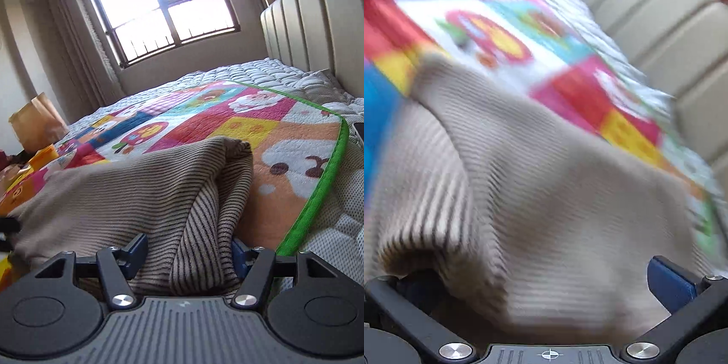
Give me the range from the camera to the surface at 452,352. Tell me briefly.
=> About 0.061 m.
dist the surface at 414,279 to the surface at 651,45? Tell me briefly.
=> 0.872 m
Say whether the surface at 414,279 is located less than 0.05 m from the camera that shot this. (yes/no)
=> No.
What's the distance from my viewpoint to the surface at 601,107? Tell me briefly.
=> 0.437 m from the camera.
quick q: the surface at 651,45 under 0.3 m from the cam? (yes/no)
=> No.
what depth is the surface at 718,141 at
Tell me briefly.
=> It's about 0.599 m away.
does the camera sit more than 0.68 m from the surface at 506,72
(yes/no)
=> No.
